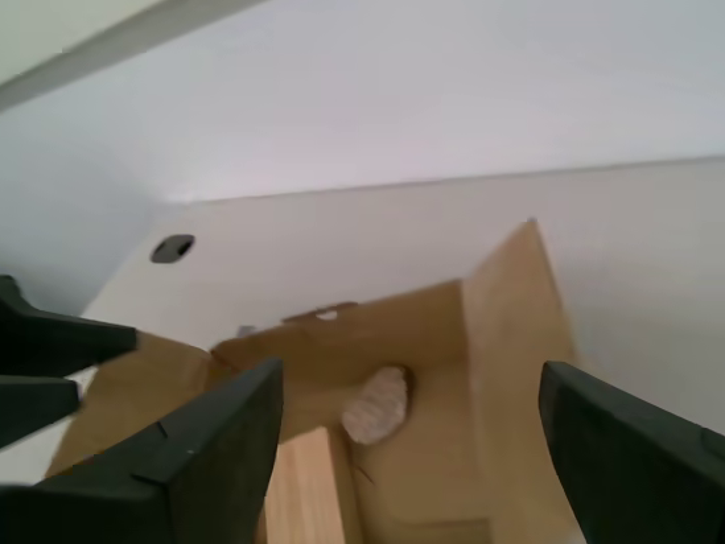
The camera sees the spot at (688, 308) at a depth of 37 centimeters.
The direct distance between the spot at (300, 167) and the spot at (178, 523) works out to 66 centimeters.
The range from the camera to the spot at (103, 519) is 5 centimeters.
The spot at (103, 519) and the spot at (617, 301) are 42 centimeters apart.
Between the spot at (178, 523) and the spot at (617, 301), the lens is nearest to the spot at (178, 523).
